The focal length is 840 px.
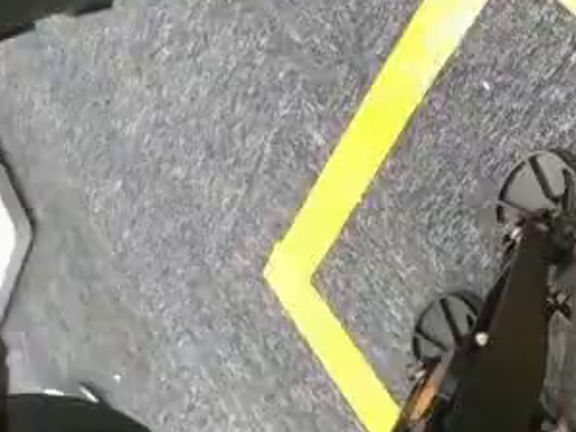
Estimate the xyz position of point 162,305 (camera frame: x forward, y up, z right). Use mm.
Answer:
(552, -55, -75)

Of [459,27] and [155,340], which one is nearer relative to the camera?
[459,27]

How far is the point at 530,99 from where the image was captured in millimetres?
382

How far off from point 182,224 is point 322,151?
0.117 metres

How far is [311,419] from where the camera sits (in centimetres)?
48.7

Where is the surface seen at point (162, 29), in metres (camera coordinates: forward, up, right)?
(0.525, 0.114, -0.074)

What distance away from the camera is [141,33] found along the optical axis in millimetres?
536

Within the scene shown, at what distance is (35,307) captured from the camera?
634mm

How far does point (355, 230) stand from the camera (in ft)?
1.488

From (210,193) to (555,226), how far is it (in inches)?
8.58

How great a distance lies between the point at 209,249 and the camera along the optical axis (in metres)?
0.522

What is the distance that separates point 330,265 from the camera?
0.467 m

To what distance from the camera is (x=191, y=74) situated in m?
0.515

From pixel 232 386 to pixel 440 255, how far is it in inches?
6.63

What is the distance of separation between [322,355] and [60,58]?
274 mm

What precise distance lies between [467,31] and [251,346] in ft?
0.742

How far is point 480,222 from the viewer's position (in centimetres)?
40.7

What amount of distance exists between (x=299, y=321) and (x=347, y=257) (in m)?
0.051

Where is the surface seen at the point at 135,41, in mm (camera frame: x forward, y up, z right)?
(540, 110, -93)

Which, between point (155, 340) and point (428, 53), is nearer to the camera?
point (428, 53)
